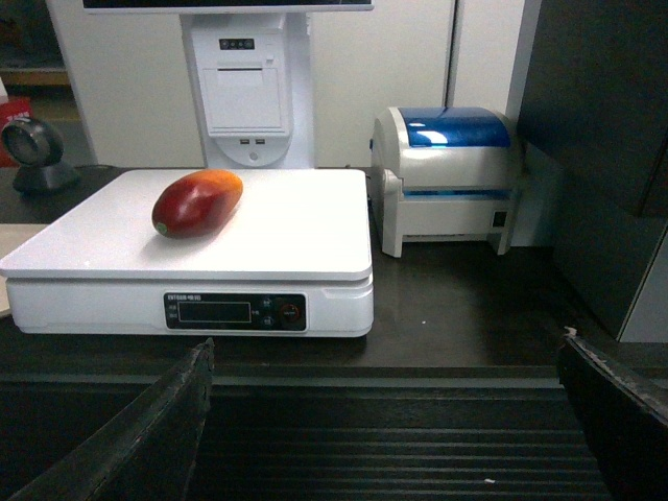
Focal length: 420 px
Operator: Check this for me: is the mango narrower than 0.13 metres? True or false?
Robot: True
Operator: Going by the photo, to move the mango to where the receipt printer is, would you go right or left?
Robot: Right
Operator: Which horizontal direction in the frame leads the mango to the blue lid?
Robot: Right
